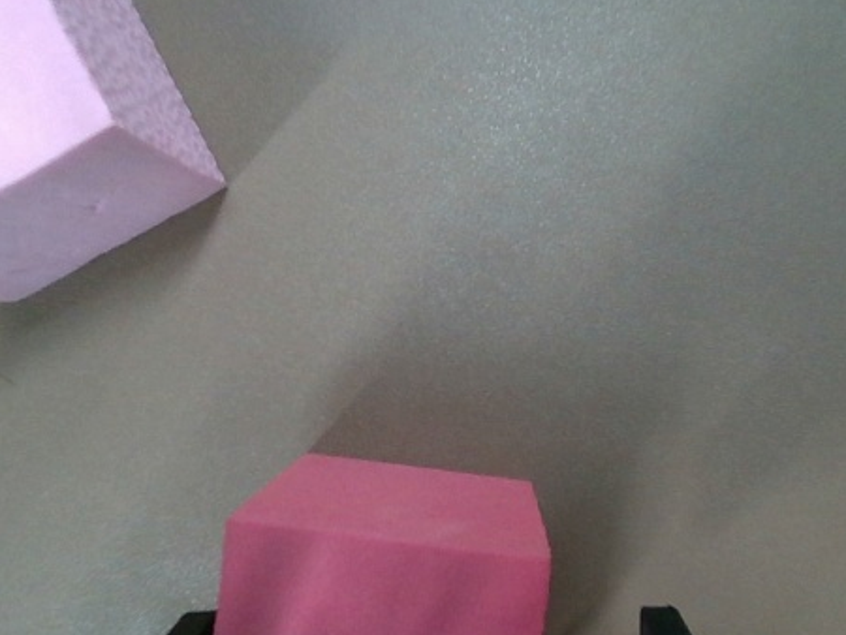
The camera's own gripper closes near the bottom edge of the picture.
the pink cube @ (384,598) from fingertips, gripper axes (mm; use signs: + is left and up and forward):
(6, 22, -35)
